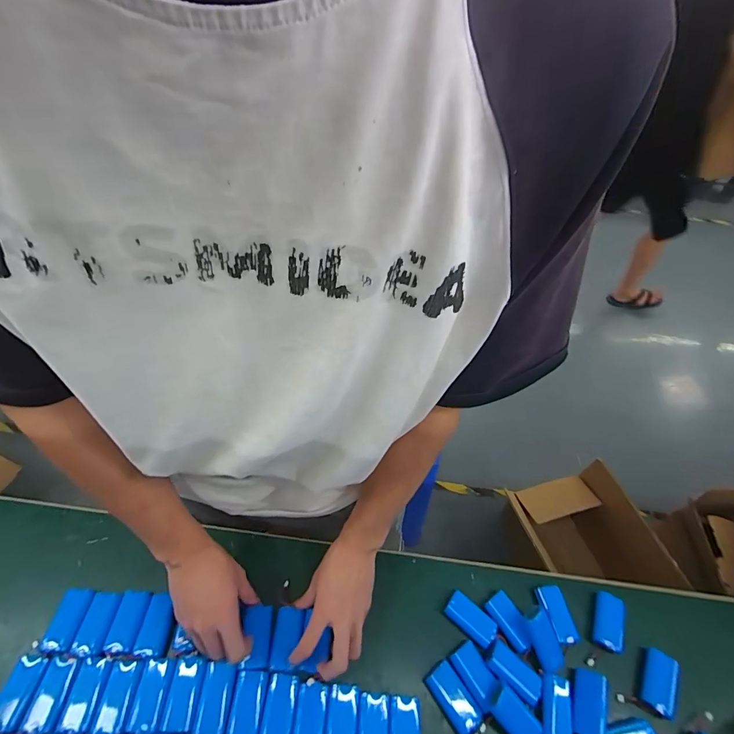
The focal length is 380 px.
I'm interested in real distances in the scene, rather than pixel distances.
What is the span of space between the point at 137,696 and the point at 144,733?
0.038 metres

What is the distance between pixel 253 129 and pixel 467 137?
97 mm

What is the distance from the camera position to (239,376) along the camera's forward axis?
0.929ft

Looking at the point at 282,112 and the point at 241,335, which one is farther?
the point at 241,335

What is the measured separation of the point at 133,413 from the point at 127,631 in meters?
0.381

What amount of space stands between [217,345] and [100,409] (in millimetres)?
108

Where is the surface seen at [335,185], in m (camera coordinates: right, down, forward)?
(-0.015, -0.086, 0.181)

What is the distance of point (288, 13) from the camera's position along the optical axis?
0.134m

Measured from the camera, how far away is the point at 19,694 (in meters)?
0.442

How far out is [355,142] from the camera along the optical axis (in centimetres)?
17.0

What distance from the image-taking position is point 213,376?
0.913 ft

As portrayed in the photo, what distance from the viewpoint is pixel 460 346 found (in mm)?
285

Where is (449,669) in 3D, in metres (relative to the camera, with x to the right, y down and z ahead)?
(0.104, 0.382, 0.481)

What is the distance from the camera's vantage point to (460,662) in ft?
1.588

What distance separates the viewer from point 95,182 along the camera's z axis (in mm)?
169

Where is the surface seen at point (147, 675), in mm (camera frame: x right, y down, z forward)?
(-265, 372, 460)

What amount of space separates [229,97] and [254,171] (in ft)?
0.095

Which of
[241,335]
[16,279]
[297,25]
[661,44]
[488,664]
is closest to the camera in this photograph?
[297,25]

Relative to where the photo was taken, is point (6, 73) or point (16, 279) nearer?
point (6, 73)

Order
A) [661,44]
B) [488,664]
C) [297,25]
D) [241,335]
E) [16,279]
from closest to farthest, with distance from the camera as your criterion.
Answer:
[297,25]
[661,44]
[16,279]
[241,335]
[488,664]

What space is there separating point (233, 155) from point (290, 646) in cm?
55.4

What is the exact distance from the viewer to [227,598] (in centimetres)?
44.3

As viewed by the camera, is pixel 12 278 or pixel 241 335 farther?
pixel 241 335
